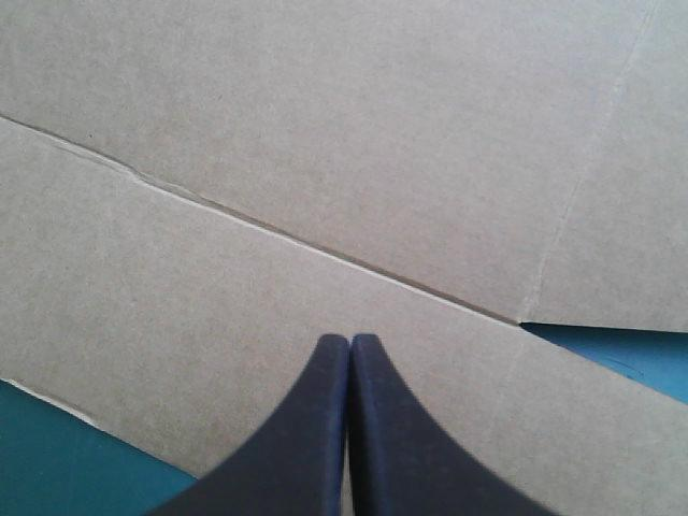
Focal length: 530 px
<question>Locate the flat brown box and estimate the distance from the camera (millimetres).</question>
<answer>(323, 161), 241 mm</answer>
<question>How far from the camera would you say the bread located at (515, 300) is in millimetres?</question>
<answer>I don't see any bread in this image.</answer>
